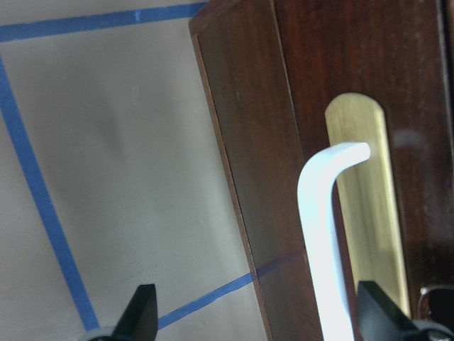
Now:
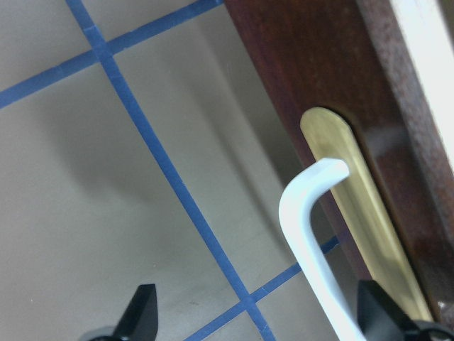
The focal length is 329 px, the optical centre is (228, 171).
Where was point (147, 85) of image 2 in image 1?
[33, 86]
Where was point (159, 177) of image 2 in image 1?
[23, 191]
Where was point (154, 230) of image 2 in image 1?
[2, 253]
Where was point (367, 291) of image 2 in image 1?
on the gripper
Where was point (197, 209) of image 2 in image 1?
[63, 237]
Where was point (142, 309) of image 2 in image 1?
on the gripper
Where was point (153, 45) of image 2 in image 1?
[51, 44]
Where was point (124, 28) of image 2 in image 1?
[20, 18]
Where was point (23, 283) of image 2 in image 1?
out of view
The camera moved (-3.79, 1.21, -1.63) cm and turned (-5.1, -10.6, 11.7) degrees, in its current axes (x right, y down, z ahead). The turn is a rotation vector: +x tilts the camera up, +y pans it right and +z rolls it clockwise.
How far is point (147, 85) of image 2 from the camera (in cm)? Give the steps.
Match in image 1: (33, 86)
Lens distortion: small
Without the rotation = (33, 86) rotated by (5.1, 10.6, -11.7) degrees = (90, 96)
Disparity in x = 90 - 147 = -57 px
Pixels from centre = 90 - 228 = -138 px
Depth = (focal length * move right - pixels from centre * move ahead) / disparity = (329 * (-3.79) - (-138) * (-1.63)) / (-57) = (-1246.91 - 224.94) / (-57) = -1471.85 / (-57) = 25.8 cm
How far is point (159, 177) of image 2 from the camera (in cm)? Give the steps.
Match in image 1: (23, 191)
Lens distortion: small
Without the rotation = (23, 191) rotated by (5.1, 10.6, -11.7) degrees = (105, 193)
Disparity in x = 105 - 159 = -54 px
Pixels from centre = 105 - 228 = -123 px
Depth = (focal length * move right - pixels from centre * move ahead) / disparity = (329 * (-3.79) - (-123) * (-1.63)) / (-54) = (-1246.91 - 200.49) / (-54) = -1447.4 / (-54) = 26.8 cm
